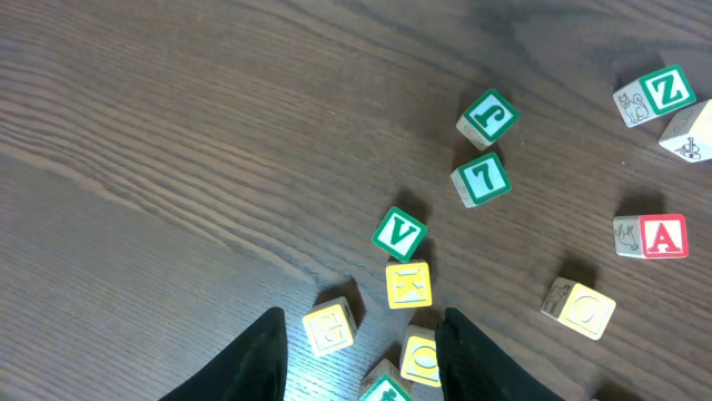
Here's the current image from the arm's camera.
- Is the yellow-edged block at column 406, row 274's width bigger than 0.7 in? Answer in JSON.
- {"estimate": true}
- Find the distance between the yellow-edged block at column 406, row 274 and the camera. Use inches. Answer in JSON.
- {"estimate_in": 10.0}
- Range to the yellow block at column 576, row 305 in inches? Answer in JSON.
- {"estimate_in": 9.6}
